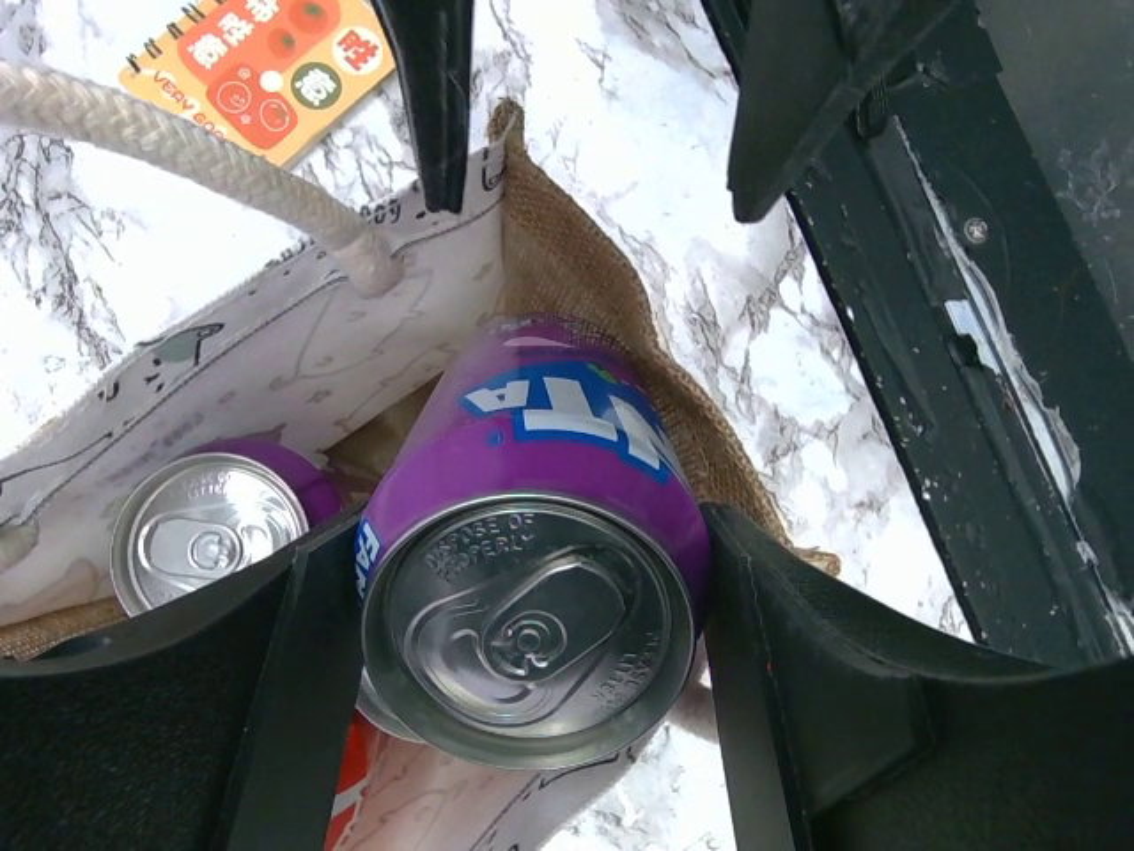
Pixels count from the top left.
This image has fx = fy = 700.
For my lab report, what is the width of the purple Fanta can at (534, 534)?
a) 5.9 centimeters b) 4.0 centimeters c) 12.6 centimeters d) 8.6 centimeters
a
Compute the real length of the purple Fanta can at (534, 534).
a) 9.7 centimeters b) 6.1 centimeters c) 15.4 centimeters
a
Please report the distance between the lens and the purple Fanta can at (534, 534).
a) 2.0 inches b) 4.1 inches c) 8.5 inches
b
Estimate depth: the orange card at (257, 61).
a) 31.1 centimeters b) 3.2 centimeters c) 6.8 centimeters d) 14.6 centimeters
a
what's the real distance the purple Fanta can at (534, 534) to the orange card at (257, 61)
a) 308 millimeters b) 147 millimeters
a
